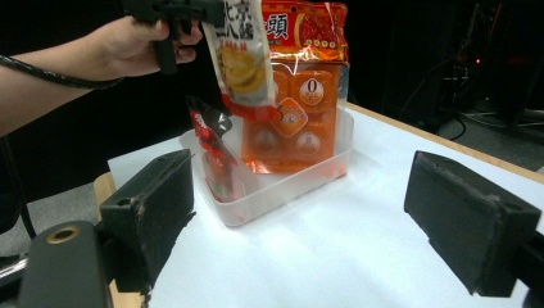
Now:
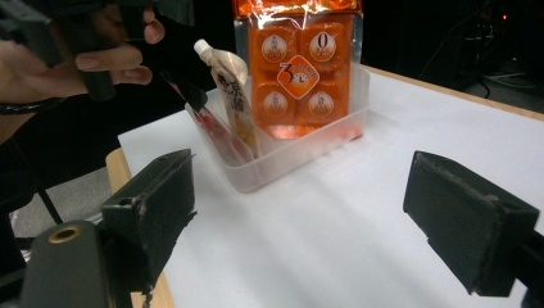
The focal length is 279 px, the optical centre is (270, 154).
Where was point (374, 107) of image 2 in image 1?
[357, 147]
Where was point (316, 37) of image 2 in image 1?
[306, 83]
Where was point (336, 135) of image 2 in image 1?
[322, 174]
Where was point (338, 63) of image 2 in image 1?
[325, 107]
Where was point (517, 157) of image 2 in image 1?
hidden
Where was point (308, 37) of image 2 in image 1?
[299, 82]
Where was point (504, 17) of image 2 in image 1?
[478, 61]
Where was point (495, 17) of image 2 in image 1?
[470, 61]
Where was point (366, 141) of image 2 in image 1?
[349, 180]
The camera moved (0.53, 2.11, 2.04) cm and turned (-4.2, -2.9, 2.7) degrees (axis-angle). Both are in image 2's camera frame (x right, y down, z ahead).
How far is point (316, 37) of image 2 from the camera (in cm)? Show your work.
In image 1: (306, 83)
Lens distortion: small
Without the rotation = (306, 83) rotated by (4.2, 2.9, -2.7) degrees = (317, 58)
Shift in y = 58 − 37 = 21 px
Pixels from centre = 58 − 154 = -96 px
Depth = (focal length × move down − pixels from centre × move ahead) ÷ shift = (279 × 2.11 − (-96) × 2.04) ÷ 21 = (588.69 − (-195.84)) ÷ 21 = 784.53 ÷ 21 = 37.4 cm
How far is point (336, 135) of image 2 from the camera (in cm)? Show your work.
In image 1: (322, 174)
Lens distortion: small
Without the rotation = (322, 174) rotated by (4.2, 2.9, -2.7) degrees = (337, 151)
Shift in y = 151 − 135 = 16 px
Pixels from centre = 151 − 154 = -3 px
Depth = (focal length × move down − pixels from centre × move ahead) ÷ shift = (279 × 2.11 − (-3) × 2.04) ÷ 16 = (588.69 − (-6.12)) ÷ 16 = 594.81 ÷ 16 = 37.2 cm
